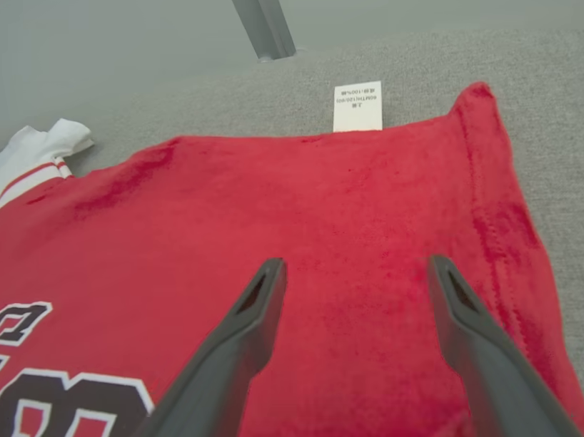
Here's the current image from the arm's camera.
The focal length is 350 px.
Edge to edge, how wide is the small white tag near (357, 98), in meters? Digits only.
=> 0.026
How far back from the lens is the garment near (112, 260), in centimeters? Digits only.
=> 18.0
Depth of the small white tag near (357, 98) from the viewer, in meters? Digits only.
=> 0.192
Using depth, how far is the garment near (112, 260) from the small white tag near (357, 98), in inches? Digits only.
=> 6.1
